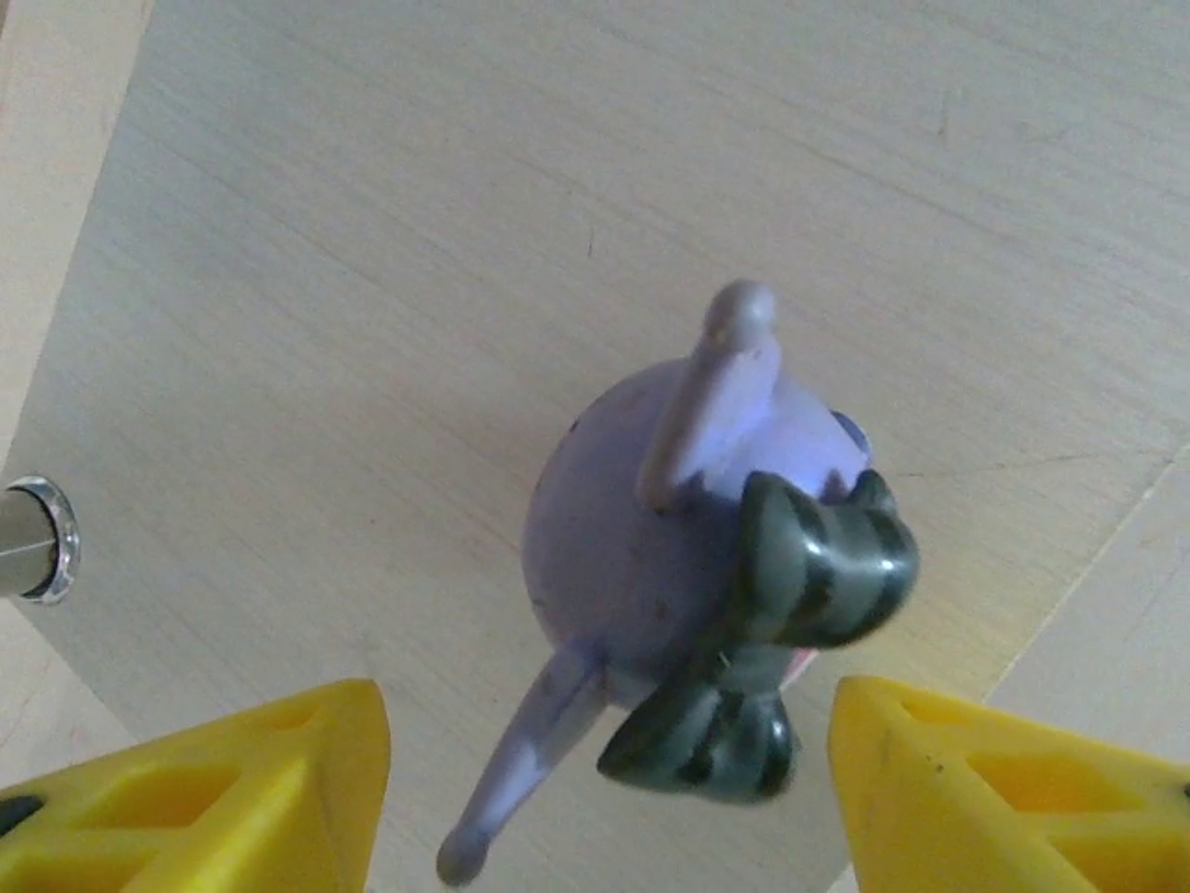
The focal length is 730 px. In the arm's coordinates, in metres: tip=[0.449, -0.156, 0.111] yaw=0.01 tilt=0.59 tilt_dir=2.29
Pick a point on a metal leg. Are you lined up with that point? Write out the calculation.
Metal leg: at (39, 529)
Going straight down, the gripper lands at: (608, 717)
Offset right in the image ≈ -0.151 m
Offset up in the image ≈ 0.017 m
Image right, in the arm's axes = (cos(yaw), sin(yaw)) = (cos(0.01), sin(0.01)) = (1.000, 0.010)
Image up, in the arm's axes = (-sin(yaw), cos(yaw)) = (-0.010, 1.000)
Move = offset right × image right + offset up × image up = -0.151 × (1.000, 0.010) + 0.017 × (-0.010, 1.000) = (-0.151, 0.015) m
New position = tip + move = (0.449, -0.156) + (-0.151, 0.015) = (0.298, -0.141) m
Length of the move = √((-0.151)² + 0.015²) = 0.152 m
Lined up (within 0.02 m)? 0.152 ≥ 0.02, so no
